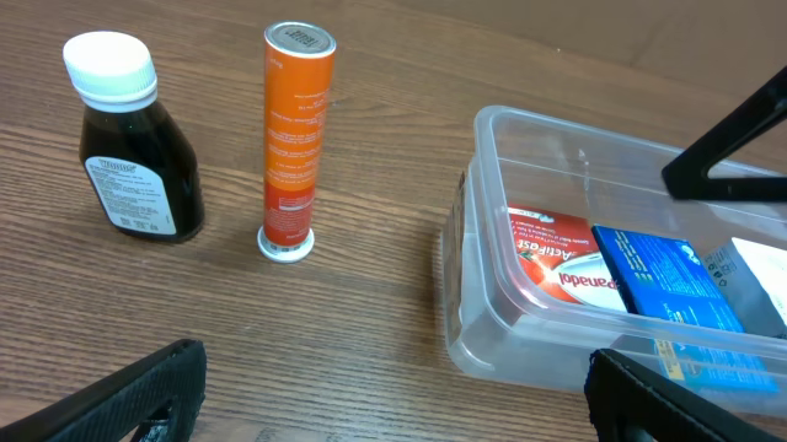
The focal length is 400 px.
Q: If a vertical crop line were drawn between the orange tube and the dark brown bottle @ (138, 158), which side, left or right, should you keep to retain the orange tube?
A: right
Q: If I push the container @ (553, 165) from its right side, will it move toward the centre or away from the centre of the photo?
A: toward the centre
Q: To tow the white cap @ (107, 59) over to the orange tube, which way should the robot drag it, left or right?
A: right
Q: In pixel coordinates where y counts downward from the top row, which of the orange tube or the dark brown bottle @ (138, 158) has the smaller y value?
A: the orange tube
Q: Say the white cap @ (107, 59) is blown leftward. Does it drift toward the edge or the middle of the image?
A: the edge
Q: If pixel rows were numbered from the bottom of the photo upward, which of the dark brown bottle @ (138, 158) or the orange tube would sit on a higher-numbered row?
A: the orange tube
